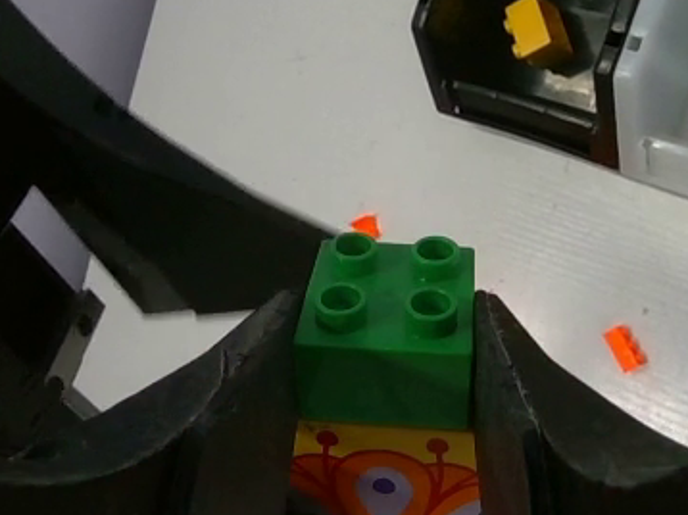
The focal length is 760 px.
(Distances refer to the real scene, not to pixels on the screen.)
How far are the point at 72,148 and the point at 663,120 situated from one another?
29.1cm

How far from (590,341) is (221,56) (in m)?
0.379

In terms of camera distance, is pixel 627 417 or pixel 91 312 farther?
pixel 91 312

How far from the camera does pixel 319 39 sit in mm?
549

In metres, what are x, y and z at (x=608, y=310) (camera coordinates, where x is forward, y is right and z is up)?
(0.407, 0.146, -0.029)

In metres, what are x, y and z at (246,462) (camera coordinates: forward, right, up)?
(0.100, -0.012, -0.026)

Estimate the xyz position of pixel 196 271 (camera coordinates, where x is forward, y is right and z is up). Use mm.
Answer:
(198, -37, -3)

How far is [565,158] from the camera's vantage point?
42.3 cm

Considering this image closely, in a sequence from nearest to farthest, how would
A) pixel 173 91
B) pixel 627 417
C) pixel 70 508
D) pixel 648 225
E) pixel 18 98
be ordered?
pixel 70 508 → pixel 627 417 → pixel 18 98 → pixel 648 225 → pixel 173 91

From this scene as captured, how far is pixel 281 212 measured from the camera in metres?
0.187

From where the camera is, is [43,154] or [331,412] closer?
[331,412]

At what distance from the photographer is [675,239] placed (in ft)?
1.257

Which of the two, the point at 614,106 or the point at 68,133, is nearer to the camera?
the point at 68,133

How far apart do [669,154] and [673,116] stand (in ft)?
0.121

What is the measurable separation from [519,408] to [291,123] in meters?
0.496

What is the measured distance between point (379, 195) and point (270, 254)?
0.326m

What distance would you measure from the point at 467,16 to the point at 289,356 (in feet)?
1.098

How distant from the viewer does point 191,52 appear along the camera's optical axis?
2.117ft

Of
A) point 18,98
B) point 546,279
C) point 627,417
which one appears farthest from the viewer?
point 546,279

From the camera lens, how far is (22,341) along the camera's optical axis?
0.621ft

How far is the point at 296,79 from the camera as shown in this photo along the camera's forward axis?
563mm

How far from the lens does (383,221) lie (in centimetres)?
50.8

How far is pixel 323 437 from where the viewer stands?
0.462 ft
